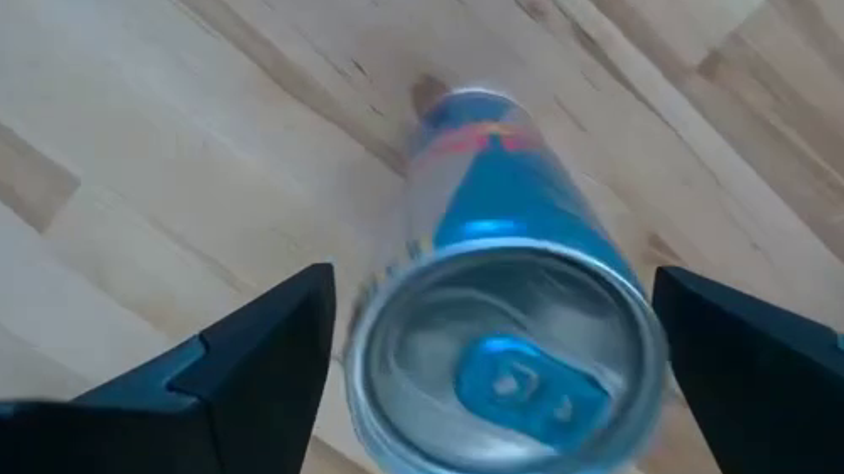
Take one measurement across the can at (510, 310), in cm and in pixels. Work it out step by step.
Physical span ≈ 5.1 cm
Edge pixels: (382, 265), (665, 366)
Span in pixels = √((665 - 382)² + (366 - 265)²) = 300 px
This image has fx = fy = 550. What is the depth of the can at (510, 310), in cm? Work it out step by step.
Depth = focal length × physical span / span in pixels = 550 × 5.1 / 300 = 9.3 cm
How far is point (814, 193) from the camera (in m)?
0.22
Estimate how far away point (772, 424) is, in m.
0.07
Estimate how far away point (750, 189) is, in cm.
22.0
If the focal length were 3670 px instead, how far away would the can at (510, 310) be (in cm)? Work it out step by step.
Depth = focal length × physical span / span in pixels = 3670 × 5.1 / 300 = 62.4 cm
